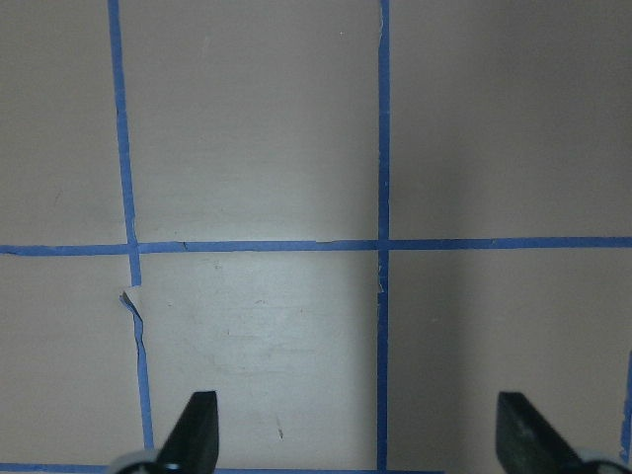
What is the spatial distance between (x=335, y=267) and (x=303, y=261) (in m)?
0.031

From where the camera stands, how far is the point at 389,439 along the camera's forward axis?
46.7 cm

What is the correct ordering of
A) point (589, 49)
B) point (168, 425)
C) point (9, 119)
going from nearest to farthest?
point (589, 49) → point (9, 119) → point (168, 425)

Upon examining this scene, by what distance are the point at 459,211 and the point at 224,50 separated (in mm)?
260

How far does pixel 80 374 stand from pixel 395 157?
385mm

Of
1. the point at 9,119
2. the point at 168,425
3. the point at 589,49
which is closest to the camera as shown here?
the point at 589,49

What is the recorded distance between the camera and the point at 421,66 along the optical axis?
1.336 ft

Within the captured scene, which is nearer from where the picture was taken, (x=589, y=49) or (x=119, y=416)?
(x=589, y=49)

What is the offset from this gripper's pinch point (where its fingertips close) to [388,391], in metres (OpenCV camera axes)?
(0.058, 0.095, 0.298)

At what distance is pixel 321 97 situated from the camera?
415 millimetres

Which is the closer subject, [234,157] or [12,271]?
[234,157]

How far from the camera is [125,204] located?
0.440 meters

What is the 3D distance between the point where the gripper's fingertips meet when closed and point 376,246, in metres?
0.283

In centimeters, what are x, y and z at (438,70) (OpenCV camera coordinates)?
(10.7, -15.0, 40.7)

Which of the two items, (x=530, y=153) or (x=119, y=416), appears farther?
(x=119, y=416)

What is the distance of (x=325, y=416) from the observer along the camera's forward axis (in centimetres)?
46.6

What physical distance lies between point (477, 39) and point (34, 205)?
44.1 centimetres

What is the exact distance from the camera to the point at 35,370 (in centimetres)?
47.2

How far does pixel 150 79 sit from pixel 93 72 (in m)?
0.054

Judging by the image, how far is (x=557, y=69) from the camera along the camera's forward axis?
40.3cm

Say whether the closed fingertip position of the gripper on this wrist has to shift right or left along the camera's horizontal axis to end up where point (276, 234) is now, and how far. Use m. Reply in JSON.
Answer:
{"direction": "left", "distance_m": 0.053}

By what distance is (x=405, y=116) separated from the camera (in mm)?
415

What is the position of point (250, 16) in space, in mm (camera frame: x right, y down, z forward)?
(-61, -198, 406)

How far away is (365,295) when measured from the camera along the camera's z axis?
1.455 feet

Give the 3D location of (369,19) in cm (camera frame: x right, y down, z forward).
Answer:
(4.5, -19.3, 40.3)

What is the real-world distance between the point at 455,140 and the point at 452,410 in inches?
10.42

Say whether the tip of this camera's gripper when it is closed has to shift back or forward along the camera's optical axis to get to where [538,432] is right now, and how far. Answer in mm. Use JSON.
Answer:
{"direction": "back", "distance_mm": 41}
